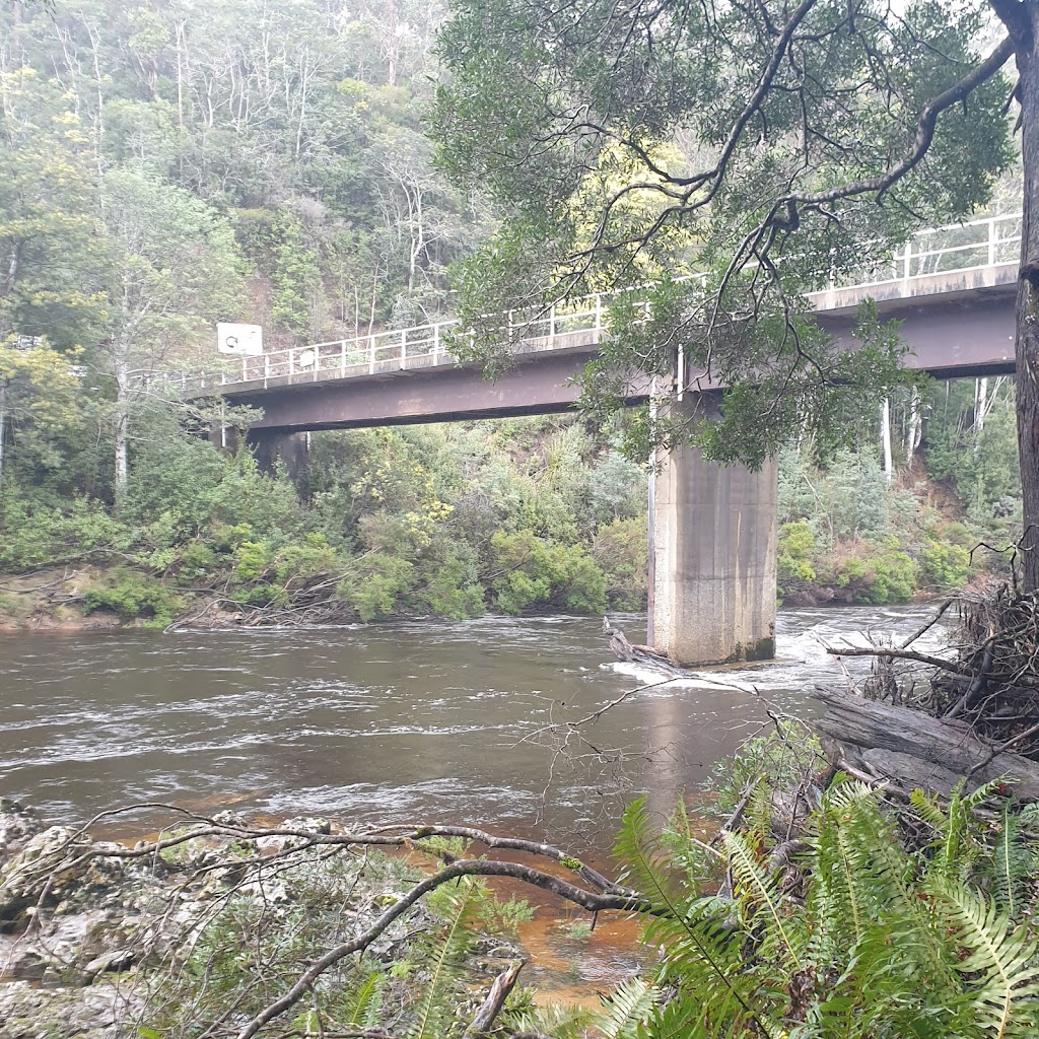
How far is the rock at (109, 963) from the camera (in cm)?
476.6
